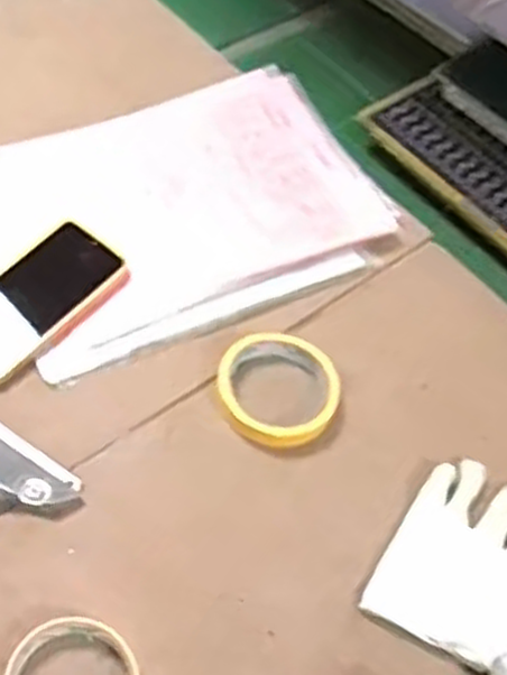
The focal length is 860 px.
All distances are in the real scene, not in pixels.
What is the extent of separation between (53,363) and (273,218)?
0.246 m

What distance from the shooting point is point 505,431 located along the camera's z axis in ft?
2.309

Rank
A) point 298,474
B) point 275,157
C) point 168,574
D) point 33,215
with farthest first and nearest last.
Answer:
point 275,157
point 33,215
point 298,474
point 168,574

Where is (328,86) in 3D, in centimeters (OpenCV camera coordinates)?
(8.0, -28.0, 100.9)

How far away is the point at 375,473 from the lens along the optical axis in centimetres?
66.9

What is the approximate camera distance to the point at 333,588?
0.612 metres

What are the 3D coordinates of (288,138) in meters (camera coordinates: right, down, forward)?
(0.031, -0.191, 0.856)

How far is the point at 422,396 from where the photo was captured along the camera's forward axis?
713 millimetres

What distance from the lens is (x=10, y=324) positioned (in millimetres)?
688

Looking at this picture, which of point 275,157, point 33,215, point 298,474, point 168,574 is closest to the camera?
point 168,574

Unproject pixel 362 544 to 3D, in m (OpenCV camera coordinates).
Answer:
(0.078, 0.151, 0.634)

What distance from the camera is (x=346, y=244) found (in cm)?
79.4

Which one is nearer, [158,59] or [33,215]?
[33,215]

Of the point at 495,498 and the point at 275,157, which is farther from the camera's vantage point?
the point at 275,157

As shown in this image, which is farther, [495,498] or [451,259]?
[451,259]

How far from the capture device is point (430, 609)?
0.600 meters

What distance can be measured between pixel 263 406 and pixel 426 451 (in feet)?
0.427

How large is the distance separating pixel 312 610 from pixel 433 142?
1.688 ft

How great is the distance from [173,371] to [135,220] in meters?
0.148

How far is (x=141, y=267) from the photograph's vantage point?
73.1cm

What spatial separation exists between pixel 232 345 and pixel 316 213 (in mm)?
176

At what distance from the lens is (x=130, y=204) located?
75.9cm

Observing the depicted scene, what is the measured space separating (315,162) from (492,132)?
20.4 centimetres
